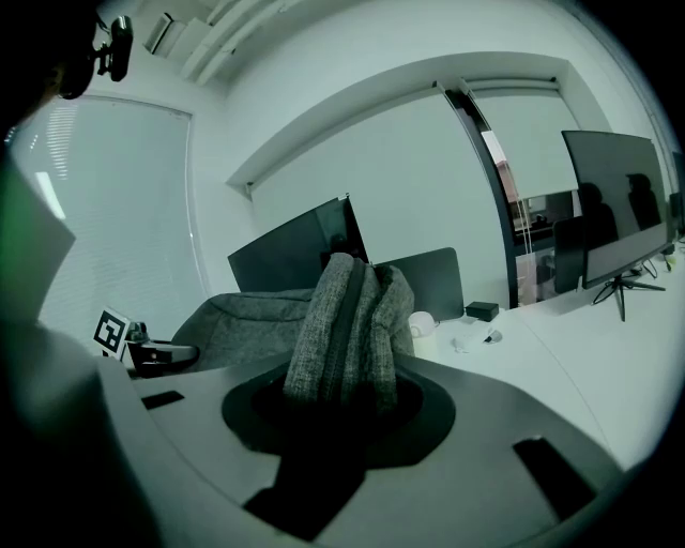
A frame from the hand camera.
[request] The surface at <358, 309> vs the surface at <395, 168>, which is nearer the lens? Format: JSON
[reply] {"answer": "surface at <358, 309>"}
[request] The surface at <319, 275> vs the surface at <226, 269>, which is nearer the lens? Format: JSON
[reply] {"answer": "surface at <319, 275>"}
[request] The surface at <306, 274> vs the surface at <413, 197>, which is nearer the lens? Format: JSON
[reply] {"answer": "surface at <306, 274>"}
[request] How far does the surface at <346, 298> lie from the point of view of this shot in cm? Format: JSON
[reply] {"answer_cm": 9.3}
